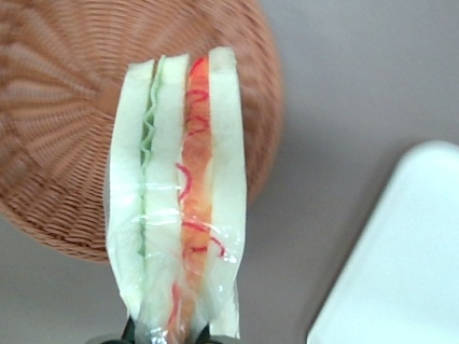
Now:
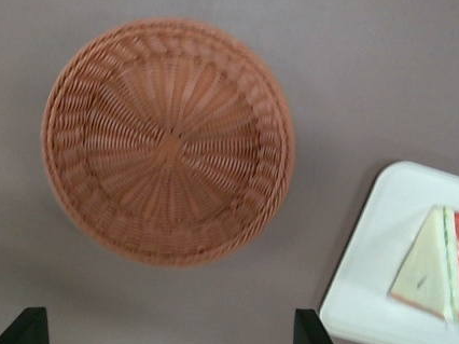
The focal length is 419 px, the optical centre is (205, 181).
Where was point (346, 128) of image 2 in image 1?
[360, 90]
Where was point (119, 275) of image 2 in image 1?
[52, 267]
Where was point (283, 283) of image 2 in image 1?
[263, 295]
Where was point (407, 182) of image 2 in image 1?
[442, 172]
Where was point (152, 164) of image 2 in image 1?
[92, 123]
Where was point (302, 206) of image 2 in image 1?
[292, 195]
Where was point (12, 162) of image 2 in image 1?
out of view
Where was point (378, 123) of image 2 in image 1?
[407, 85]
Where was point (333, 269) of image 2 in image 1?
[330, 282]
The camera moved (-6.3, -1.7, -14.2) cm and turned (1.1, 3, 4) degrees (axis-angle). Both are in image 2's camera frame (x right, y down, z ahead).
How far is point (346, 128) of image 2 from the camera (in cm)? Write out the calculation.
Same point in image 1: (360, 90)
Lens distortion: small
Without the rotation = (360, 90) rotated by (-1.1, -3, -4) degrees = (329, 90)
Shift in y = 90 − 128 = -38 px
Pixels from centre = 90 − 181 = -91 px
Depth = (focal length × move down − pixels from centre × move ahead) ÷ shift = (419 × (-1.7) − (-91) × (-14.2)) ÷ (-38) = (-712.3 − 1292.2) ÷ (-38) = -2004.5 ÷ (-38) = 52.8 cm
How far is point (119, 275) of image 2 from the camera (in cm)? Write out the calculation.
Same point in image 1: (52, 267)
Lens distortion: small
Without the rotation = (52, 267) rotated by (-1.1, -3, -4) degrees = (33, 289)
Shift in x = 33 − 119 = -86 px
Pixels from centre = 33 − 205 = -172 px
Depth = (focal length × move right − pixels from centre × move ahead) ÷ shift = (419 × (-6.3) − (-172) × (-14.2)) ÷ (-86) = (-2639.7 − 2442.4) ÷ (-86) = -5082.1 ÷ (-86) = 59.1 cm
